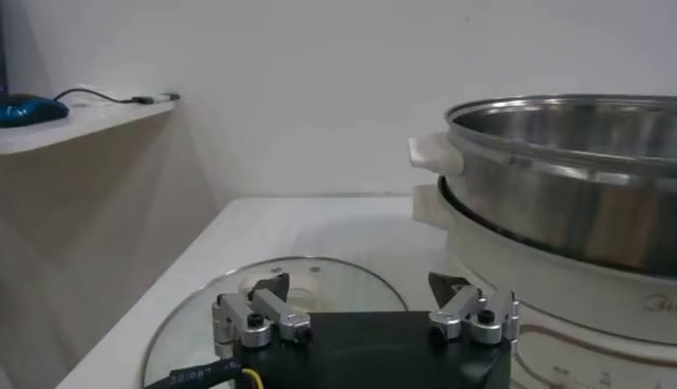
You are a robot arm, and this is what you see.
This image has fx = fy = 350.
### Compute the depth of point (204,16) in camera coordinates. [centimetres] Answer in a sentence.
Seen from the camera, point (204,16) lies at a depth of 63.4 cm.

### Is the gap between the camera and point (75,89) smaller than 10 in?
No.

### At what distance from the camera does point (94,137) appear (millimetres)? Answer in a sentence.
The distance between the lens and point (94,137) is 757 mm.

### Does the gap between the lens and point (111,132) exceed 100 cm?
No.

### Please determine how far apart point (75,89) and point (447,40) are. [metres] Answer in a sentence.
In the real scene, point (75,89) and point (447,40) are separated by 0.713 m, point to point.

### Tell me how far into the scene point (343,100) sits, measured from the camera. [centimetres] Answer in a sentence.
Point (343,100) lies at roughly 66.9 cm from the camera.

